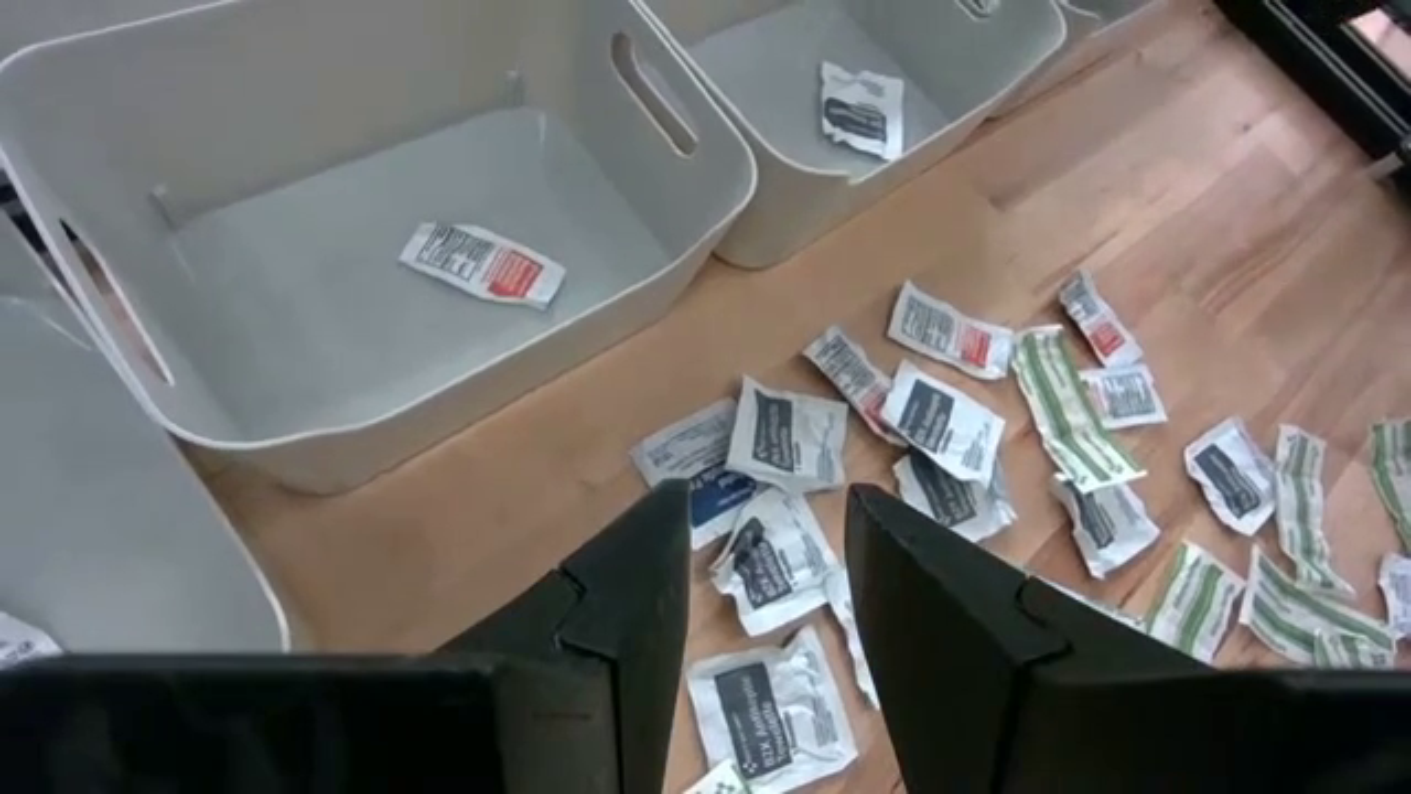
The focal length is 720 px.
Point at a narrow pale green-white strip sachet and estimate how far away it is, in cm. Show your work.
Location: (1085, 451)
Opposite edges: (1021, 333), (1109, 486)
Apparent size = √((1109 - 1021)² + (486 - 333)²) = 177 px
Physical size ≈ 8.4 cm
Depth = focal length × physical size / apparent size = 720 × 8.4 / 177 = 34.2 cm
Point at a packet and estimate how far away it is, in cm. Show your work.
Location: (772, 717)
Opposite edges: (701, 740), (837, 696)
Apparent size = √((837 - 701)² + (740 - 696)²) = 143 px
Physical size ≈ 5.4 cm
Depth = focal length × physical size / apparent size = 720 × 5.4 / 143 = 27.2 cm
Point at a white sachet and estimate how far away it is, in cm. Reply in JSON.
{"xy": [790, 426], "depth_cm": 30.4}
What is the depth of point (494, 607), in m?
0.251
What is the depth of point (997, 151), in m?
0.411
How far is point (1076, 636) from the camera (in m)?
0.062
